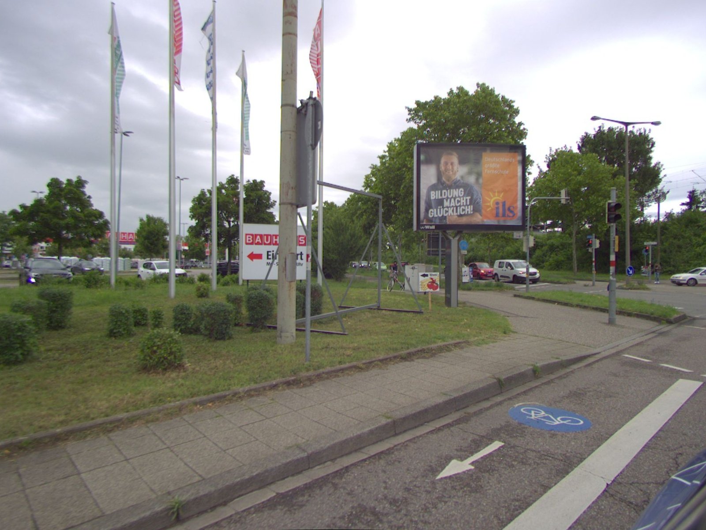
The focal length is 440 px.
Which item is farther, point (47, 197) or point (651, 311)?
point (47, 197)

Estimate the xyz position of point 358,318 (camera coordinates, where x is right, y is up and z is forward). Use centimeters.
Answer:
(11, -121, 1036)

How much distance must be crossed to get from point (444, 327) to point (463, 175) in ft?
25.0

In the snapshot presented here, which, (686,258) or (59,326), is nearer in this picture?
(59,326)

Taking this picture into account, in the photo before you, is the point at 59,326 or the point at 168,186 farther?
the point at 168,186

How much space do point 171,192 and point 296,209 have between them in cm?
806

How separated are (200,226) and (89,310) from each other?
19779 mm

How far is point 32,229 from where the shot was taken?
104ft

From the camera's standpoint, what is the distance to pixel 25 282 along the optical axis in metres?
18.1

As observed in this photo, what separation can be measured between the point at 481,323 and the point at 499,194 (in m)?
6.62

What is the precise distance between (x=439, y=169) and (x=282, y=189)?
8853 millimetres

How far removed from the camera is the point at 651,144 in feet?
165

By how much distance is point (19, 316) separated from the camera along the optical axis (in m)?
6.07

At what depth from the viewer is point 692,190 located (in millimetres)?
81441

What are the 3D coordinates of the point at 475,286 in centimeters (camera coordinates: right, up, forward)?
(715, -122, 2590)

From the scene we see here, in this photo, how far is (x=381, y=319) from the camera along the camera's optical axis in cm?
1024

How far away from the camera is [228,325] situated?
9.36 metres

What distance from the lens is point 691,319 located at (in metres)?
13.0

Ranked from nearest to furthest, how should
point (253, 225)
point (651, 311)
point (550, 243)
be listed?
point (651, 311)
point (253, 225)
point (550, 243)

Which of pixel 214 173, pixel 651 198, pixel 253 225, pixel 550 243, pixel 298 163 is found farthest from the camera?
pixel 550 243

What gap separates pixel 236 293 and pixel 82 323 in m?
3.20

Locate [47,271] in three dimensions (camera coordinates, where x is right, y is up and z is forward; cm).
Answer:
(-1422, -29, 1977)

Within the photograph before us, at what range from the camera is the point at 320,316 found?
31.6 ft
